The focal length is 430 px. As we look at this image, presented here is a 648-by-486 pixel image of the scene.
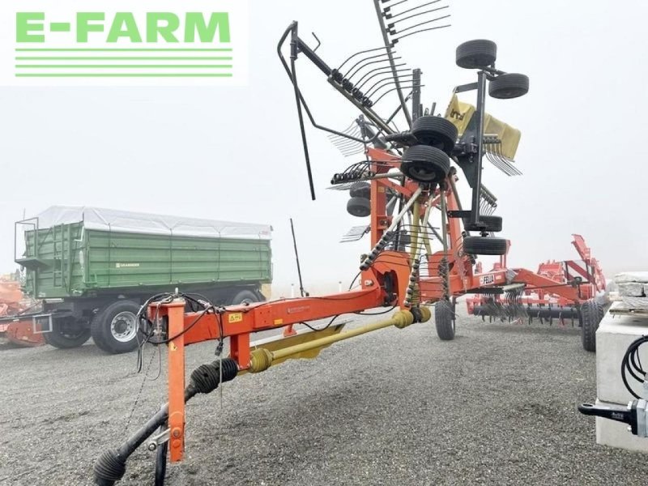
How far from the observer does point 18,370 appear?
269 inches

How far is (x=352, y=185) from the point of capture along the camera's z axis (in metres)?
5.22

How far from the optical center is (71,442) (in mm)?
3508

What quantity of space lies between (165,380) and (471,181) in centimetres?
448

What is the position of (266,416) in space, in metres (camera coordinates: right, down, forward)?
(-0.51, 1.54, 3.81)

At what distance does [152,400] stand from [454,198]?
3905 mm

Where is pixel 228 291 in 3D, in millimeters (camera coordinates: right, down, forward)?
(-2415, 1213, 10820)

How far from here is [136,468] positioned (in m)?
2.94

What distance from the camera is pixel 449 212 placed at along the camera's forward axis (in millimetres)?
4445

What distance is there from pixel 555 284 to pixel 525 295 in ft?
6.76

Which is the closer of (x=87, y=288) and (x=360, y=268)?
(x=360, y=268)

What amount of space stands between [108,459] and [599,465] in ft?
9.93

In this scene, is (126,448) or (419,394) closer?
(126,448)

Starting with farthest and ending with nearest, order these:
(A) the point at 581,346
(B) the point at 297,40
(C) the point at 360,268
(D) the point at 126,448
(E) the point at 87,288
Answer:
1. (E) the point at 87,288
2. (A) the point at 581,346
3. (C) the point at 360,268
4. (B) the point at 297,40
5. (D) the point at 126,448

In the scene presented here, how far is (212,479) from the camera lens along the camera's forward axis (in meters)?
2.76

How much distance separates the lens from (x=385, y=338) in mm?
7656

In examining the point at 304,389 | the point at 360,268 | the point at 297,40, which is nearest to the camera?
the point at 297,40

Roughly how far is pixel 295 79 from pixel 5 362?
7624mm

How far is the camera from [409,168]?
11.5ft

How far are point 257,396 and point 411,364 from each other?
213cm

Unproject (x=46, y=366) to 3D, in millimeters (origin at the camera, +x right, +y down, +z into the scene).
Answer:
(-4571, 2035, 7086)

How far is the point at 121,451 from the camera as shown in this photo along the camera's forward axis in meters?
2.50

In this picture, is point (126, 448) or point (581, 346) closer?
point (126, 448)
